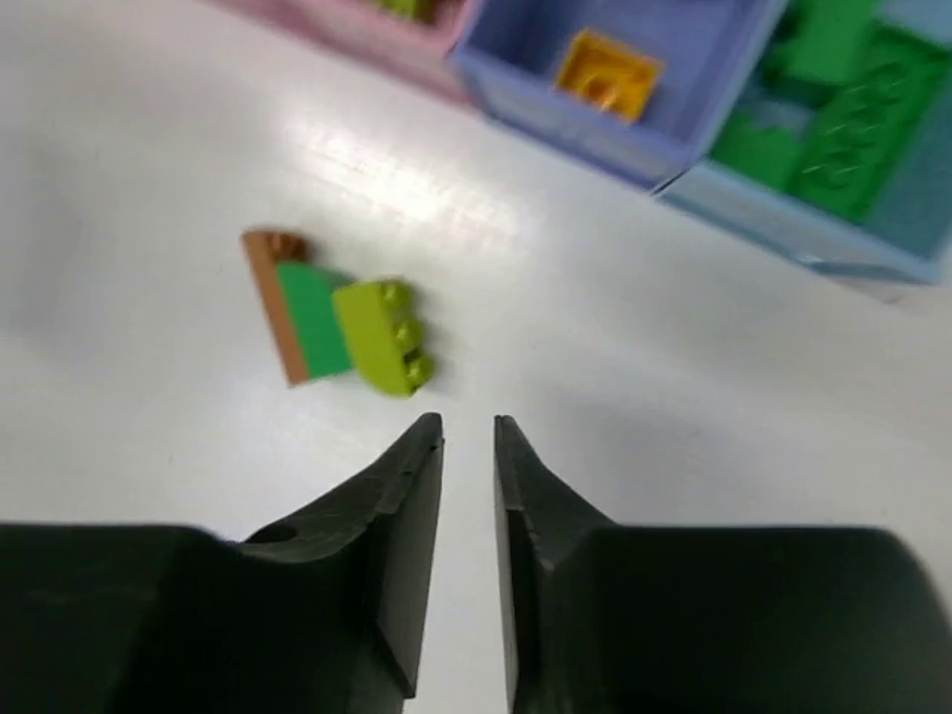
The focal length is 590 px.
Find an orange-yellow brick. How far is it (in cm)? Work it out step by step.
Location: (609, 76)
Endpoints: (566, 56), (649, 95)
Size in pixels = √((649 - 566)² + (95 - 56)²) = 92 px
Actual size ≈ 3.2 cm
Distance = focal length × actual size / size in pixels = 590 × 3.2 / 92 = 20.5 cm
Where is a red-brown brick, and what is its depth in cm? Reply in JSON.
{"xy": [271, 298], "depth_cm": 22.9}
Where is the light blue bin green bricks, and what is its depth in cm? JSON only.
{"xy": [833, 121], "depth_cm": 19.2}
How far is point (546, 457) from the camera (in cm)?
25.5
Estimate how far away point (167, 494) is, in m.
0.283
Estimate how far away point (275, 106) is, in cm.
24.7
